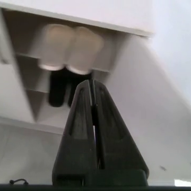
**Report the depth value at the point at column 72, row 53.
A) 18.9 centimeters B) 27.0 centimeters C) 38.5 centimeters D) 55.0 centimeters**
D)

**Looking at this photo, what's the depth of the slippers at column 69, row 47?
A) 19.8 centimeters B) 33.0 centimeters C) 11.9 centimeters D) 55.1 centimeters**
D)

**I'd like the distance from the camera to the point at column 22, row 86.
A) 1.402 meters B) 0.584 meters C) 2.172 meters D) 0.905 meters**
B)

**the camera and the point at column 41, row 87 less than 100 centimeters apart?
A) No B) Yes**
B)

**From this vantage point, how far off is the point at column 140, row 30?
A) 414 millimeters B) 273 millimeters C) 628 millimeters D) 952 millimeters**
A)

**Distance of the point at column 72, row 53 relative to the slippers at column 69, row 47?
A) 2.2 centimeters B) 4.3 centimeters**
A)

